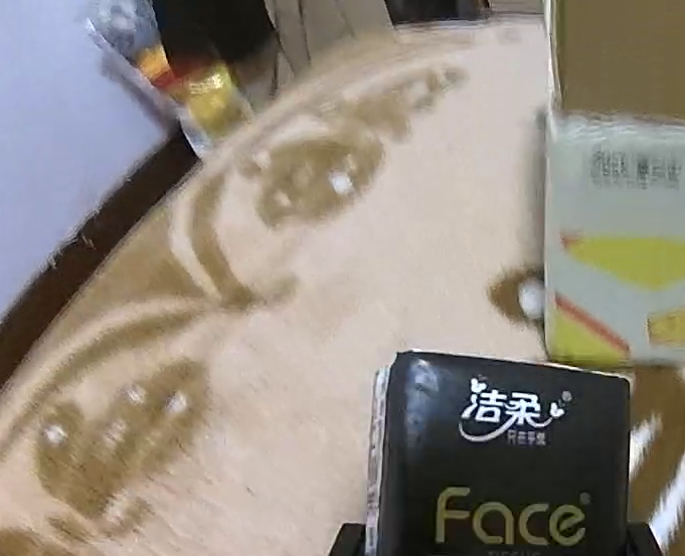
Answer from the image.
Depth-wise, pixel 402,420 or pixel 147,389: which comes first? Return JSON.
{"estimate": "pixel 402,420"}
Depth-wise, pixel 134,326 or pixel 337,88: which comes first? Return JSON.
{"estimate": "pixel 134,326"}
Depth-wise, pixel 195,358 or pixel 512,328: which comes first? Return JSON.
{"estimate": "pixel 512,328"}
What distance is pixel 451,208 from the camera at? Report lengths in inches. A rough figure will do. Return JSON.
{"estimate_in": 12}
